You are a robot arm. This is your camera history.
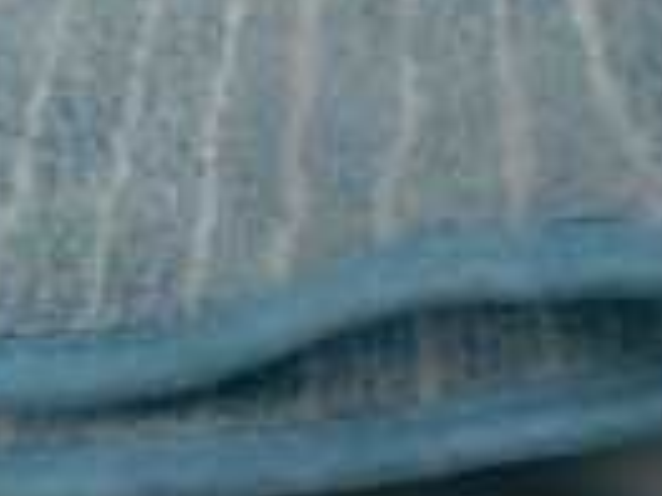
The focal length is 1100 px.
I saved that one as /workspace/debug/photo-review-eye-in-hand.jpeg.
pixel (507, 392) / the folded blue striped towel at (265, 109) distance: 5.8 centimeters.
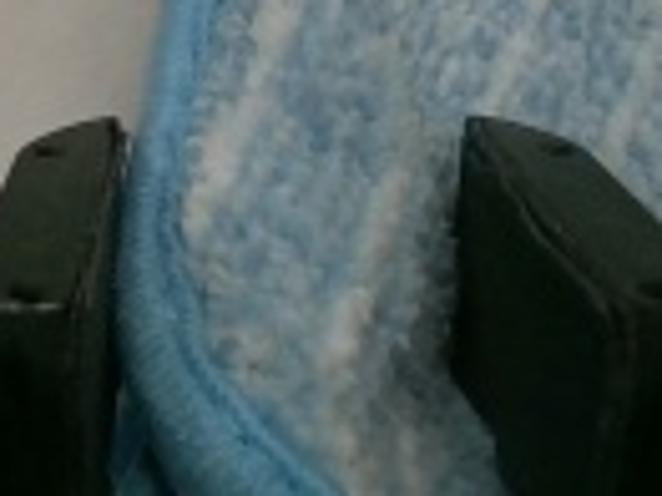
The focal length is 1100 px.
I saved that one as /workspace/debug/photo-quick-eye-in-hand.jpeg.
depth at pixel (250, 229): 9.9 centimeters.
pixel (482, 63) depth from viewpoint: 11.4 centimeters.
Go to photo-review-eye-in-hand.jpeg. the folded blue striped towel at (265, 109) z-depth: 16.6 centimeters.
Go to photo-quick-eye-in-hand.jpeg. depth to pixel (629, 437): 7.5 centimeters.
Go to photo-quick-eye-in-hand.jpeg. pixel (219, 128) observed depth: 10.4 centimeters.
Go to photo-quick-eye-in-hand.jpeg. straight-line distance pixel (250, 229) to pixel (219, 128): 1.1 centimeters.
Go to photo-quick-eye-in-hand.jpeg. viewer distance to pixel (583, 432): 7.7 centimeters.
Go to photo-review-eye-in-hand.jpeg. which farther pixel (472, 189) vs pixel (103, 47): Pixel (103, 47).
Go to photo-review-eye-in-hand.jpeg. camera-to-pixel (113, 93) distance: 16.9 centimeters.
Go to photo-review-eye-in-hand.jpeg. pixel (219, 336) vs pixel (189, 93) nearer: Pixel (219, 336).
